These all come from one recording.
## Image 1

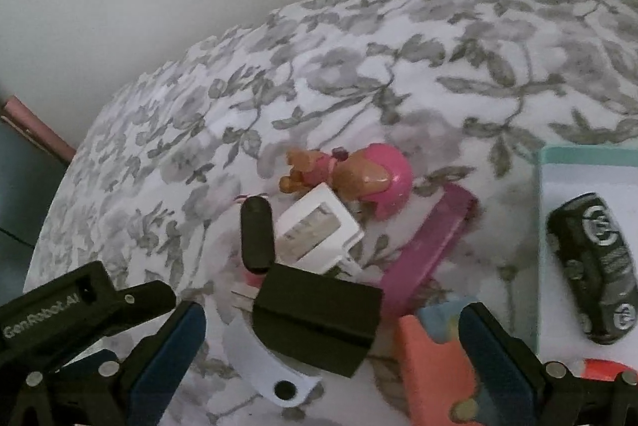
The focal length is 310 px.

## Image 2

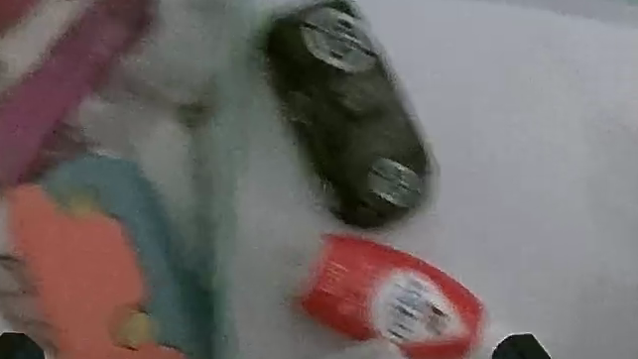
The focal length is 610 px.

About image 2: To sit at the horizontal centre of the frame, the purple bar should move right.
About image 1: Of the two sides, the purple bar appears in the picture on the right.
